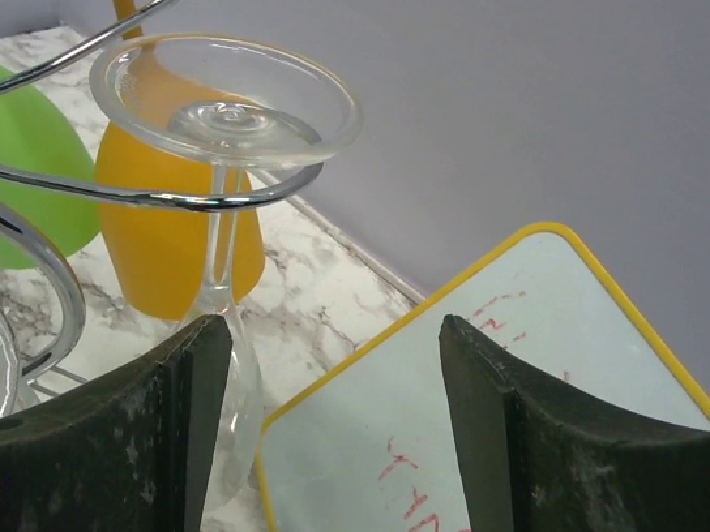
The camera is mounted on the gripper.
### what is distance of the spot at pixel (80,112) to the camera
653 mm

### The spot at pixel (678,387) is less than 400 mm from camera, true? (Y/N)
Y

### Need to know the nearer one: the spot at pixel (500,247) or the spot at pixel (336,51).
the spot at pixel (500,247)

